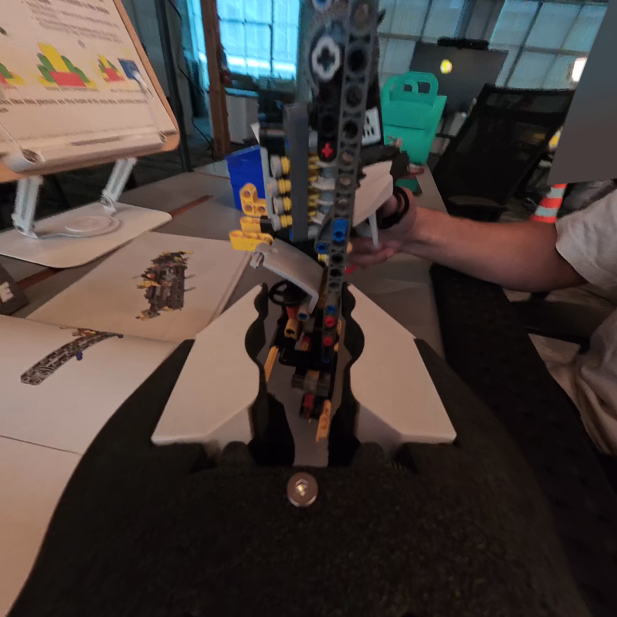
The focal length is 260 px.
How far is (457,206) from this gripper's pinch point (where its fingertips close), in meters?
0.951

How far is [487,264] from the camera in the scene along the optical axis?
357 mm

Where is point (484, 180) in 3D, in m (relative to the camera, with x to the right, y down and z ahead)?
(0.738, -0.536, 1.087)

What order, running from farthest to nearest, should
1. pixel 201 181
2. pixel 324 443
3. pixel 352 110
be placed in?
1. pixel 201 181
2. pixel 324 443
3. pixel 352 110

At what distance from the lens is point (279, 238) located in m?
0.126

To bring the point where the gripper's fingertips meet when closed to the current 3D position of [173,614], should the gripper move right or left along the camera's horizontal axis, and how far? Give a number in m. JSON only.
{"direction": "left", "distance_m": 0.019}

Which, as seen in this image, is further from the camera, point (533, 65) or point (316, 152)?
point (533, 65)

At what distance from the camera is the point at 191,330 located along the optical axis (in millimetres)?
283

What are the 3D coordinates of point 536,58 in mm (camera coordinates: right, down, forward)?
(4222, -4645, 4801)

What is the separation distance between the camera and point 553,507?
171 mm

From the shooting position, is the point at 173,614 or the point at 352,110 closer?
the point at 173,614

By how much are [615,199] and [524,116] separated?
1061 mm

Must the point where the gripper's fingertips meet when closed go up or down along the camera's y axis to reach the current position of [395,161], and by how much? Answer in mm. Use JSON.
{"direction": "up", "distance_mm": 114}

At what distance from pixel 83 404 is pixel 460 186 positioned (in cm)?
144.1

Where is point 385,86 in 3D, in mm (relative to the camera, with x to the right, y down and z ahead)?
(349, -1006, 1176)

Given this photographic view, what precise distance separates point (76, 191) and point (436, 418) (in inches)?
126.83

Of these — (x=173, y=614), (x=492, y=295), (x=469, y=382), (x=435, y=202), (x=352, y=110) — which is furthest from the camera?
(x=435, y=202)

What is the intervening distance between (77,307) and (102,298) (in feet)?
0.083

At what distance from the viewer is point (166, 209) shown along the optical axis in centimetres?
53.5

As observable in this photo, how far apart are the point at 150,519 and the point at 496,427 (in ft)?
0.254

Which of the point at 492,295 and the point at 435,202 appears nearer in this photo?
the point at 492,295

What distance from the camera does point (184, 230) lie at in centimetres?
47.3

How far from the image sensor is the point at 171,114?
17.61 inches

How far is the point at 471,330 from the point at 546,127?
1134 mm

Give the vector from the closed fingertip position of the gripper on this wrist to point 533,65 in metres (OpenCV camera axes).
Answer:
(4.230, -4.554, 4.705)

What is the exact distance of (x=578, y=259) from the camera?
12.49 inches

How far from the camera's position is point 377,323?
101 mm
